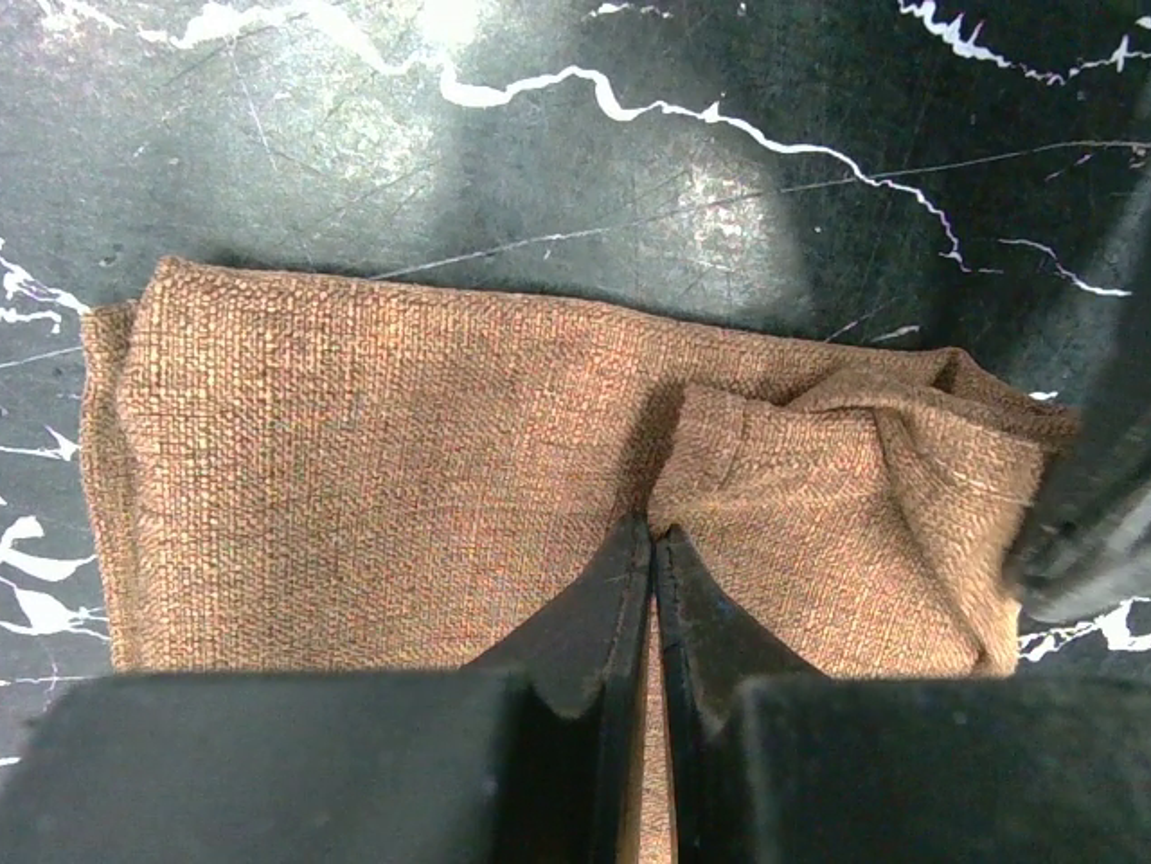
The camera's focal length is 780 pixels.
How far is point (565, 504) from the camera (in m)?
0.145
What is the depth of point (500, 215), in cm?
12.8
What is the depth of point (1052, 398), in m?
0.164
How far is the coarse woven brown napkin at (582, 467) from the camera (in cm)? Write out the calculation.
Real size ≈ 15.4 cm
Endpoints: (81, 464), (1041, 471)
Size in pixels = √((1041 − 81)² + (471 − 464)²) = 960 px
Distance = focal length × real size / size in pixels = 780 × 15.4 / 960 = 12.5 cm
